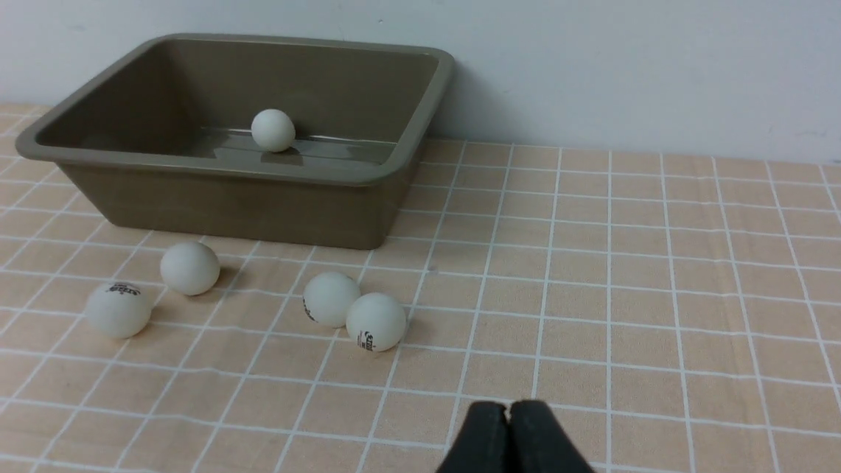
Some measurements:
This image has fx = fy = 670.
If a claw at its widest opening fit the ball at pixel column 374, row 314 with no room to spare, could it pick up the box at pixel column 145, row 137?
a) yes b) no
Answer: b)
Held up at the same distance, which would hide a smaller area of the wall behind it, the ball or the box at pixel column 145, row 137?
a) the box b) the ball
Answer: b)
